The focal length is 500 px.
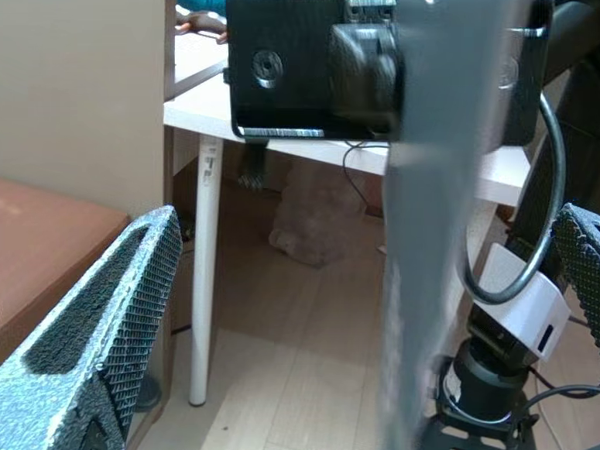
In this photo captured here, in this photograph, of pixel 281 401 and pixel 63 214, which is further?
pixel 281 401

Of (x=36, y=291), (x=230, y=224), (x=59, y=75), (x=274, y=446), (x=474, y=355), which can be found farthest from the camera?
(x=230, y=224)

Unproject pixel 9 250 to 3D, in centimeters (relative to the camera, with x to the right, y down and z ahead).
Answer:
(-42.9, 3.8, 76.3)

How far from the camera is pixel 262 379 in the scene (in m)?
1.292

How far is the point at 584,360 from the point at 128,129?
1.478m

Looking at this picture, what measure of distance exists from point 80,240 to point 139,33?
332 mm

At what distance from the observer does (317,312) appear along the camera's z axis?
1.552 meters

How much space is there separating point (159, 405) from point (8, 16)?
803 millimetres

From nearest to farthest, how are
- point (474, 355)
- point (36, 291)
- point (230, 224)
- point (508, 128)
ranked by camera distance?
point (508, 128) → point (474, 355) → point (36, 291) → point (230, 224)

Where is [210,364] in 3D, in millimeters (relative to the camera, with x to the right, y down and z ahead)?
(-231, 361, 1306)

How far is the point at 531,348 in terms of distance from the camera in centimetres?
48.8

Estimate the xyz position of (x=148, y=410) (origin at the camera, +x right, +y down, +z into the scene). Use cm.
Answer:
(-32.6, 40.1, 109.0)

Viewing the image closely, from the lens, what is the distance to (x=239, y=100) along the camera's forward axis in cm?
17.6

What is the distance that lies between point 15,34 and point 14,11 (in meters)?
0.035

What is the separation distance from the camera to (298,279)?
1.673 metres

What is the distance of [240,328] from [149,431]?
39.3 centimetres

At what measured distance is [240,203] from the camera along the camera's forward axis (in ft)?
6.635

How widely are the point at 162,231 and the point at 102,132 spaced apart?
32.20 inches

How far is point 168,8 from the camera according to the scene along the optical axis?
0.752 m

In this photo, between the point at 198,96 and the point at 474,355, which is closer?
the point at 474,355

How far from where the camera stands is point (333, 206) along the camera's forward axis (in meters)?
1.707

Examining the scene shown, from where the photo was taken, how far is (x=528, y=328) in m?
0.476

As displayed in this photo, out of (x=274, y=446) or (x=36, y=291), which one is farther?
(x=274, y=446)
